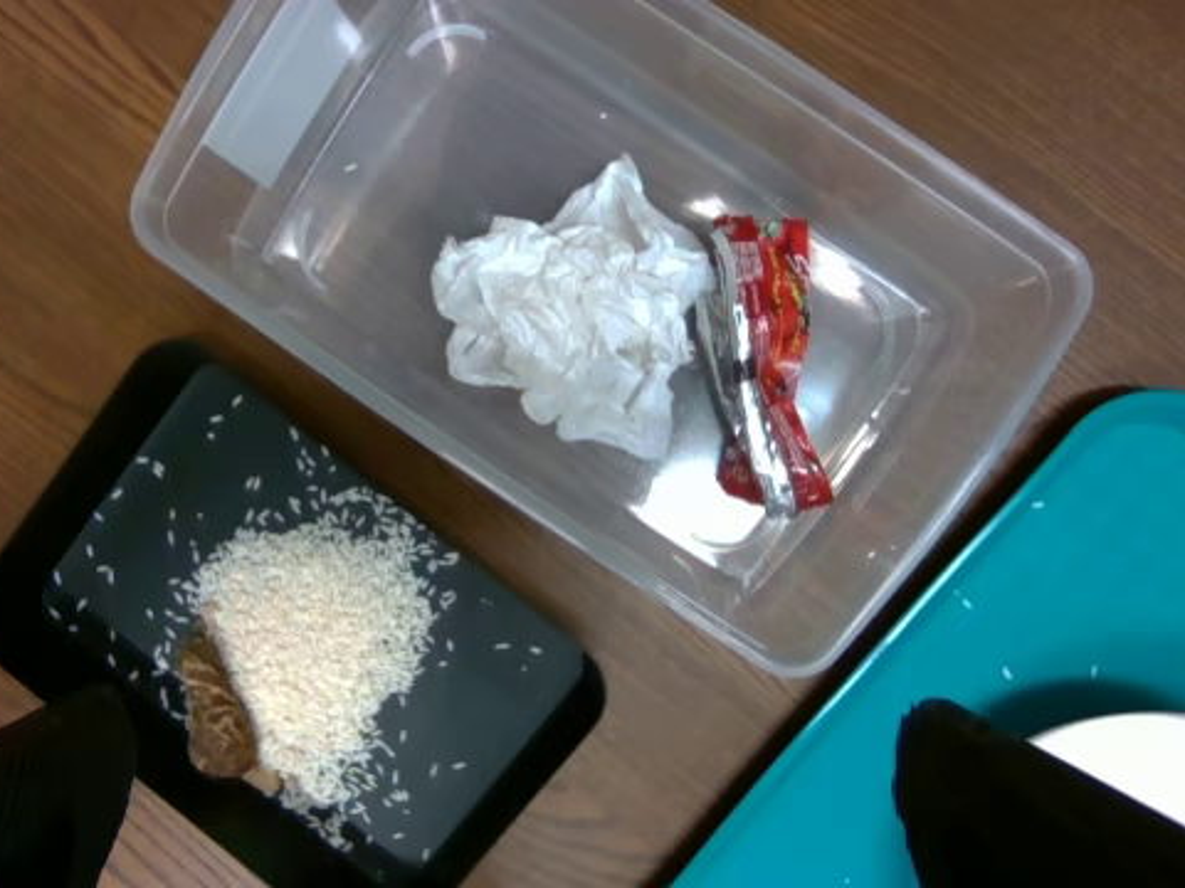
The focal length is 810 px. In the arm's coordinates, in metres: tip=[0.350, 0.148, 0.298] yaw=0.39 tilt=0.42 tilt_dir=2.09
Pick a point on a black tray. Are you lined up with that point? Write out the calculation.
Black tray: pixel (72, 543)
Spot straight below the gripper: (549, 513)
Offset right in the image ≈ -0.251 m
Offset up in the image ≈ -0.033 m
Image right, in the arm's axes = (cos(yaw), sin(yaw)) = (cos(0.39), sin(0.39)) = (0.925, 0.380)
Image up, in the arm's axes = (-sin(yaw), cos(yaw)) = (-0.380, 0.925)
Move = offset right * image right + offset up * image up = -0.251 * (0.925, 0.380) + (-0.033) * (-0.380, 0.925) = (-0.220, -0.126) m
Target = tip + move = (0.350, 0.148) + (-0.220, -0.126) = (0.130, 0.022) m
Length of the move = sqrt((-0.220)^2 + (-0.126)^2) = 0.254 m
Lined up (within 0.02 m)? 0.254 >= 0.02, so no
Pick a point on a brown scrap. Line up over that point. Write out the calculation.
Brown scrap: pixel (216, 704)
Spot straight below the gripper: (549, 513)
Offset right in the image ≈ -0.167 m
Offset up in the image ≈ -0.109 m
Image right, in the arm's axes = (cos(yaw), sin(yaw)) = (cos(0.39), sin(0.39)) = (0.925, 0.380)
Image up, in the arm's axes = (-sin(yaw), cos(yaw)) = (-0.380, 0.925)
Move = offset right * image right + offset up * image up = -0.167 * (0.925, 0.380) + (-0.109) * (-0.380, 0.925) = (-0.113, -0.164) m
Target = tip + move = (0.350, 0.148) + (-0.113, -0.164) = (0.237, -0.016) m
Length of the move = sqrt((-0.113)^2 + (-0.164)^2) = 0.199 m
Lined up before the move (within 0.02 m)? 0.199 >= 0.02, so no
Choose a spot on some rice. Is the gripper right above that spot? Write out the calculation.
Rice: pixel (307, 645)
Spot straight below the gripper: (549, 513)
Offset right in the image ≈ -0.124 m
Offset up in the image ≈ -0.080 m
Image right, in the arm's axes = (cos(yaw), sin(yaw)) = (cos(0.39), sin(0.39)) = (0.925, 0.380)
Image up, in the arm's axes = (-sin(yaw), cos(yaw)) = (-0.380, 0.925)
Move = offset right * image right + offset up * image up = -0.124 * (0.925, 0.380) + (-0.080) * (-0.380, 0.925) = (-0.084, -0.121) m
Target = tip + move = (0.350, 0.148) + (-0.084, -0.121) = (0.266, 0.027) m
Length of the move = sqrt((-0.084)^2 + (-0.121)^2) = 0.147 m
Lined up (within 0.02 m)? 0.147 >= 0.02, so no
